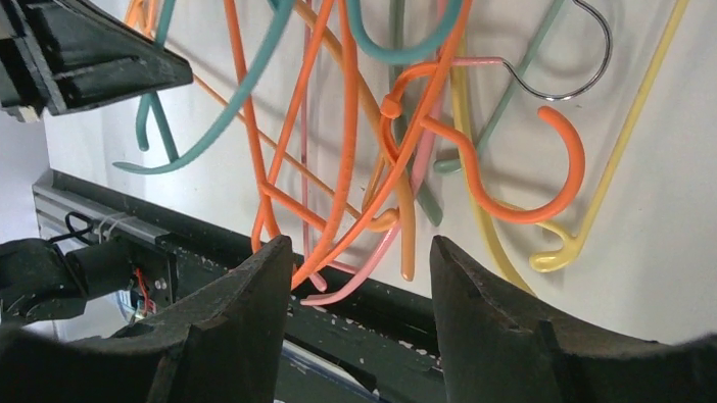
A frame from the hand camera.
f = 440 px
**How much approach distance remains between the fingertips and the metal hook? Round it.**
13 cm

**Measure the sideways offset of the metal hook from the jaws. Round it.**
11 cm right

